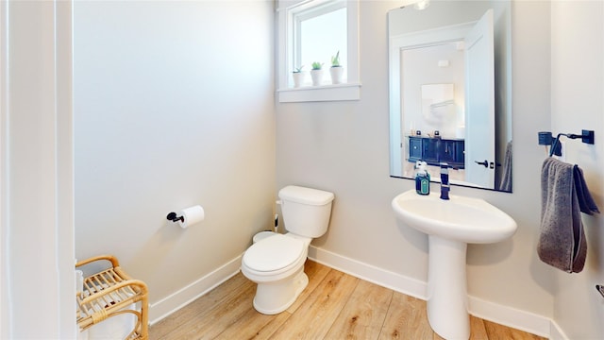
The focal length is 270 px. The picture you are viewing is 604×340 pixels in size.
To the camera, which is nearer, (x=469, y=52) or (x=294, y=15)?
(x=469, y=52)

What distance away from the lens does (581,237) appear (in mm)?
1060

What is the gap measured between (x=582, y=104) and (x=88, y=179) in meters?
2.22

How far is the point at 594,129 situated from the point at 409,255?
3.80 feet

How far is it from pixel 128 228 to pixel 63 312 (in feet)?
4.31

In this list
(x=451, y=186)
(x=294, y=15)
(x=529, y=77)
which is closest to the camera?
(x=529, y=77)

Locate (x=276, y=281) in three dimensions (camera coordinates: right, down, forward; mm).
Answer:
(-146, 654, 1577)

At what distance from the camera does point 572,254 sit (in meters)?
1.07

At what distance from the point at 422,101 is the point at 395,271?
3.86 feet

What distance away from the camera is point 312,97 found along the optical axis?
2.13 meters

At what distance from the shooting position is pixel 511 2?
143 cm

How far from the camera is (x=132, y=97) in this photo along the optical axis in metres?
1.43

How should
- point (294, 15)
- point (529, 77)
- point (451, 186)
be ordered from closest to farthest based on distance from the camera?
point (529, 77) → point (451, 186) → point (294, 15)

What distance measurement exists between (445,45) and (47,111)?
1.91 metres

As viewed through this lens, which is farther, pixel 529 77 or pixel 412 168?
pixel 412 168

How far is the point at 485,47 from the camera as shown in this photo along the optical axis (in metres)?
1.51

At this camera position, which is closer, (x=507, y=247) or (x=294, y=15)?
(x=507, y=247)

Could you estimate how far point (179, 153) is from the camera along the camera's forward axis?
1.67 metres

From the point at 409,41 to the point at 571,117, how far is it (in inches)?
37.8

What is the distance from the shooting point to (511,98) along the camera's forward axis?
57.3 inches

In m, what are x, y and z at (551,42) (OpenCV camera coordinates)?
(1.24, -0.63, 1.34)

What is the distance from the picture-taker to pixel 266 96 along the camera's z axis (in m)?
2.29

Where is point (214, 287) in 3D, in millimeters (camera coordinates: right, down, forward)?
(-627, 844, 1939)
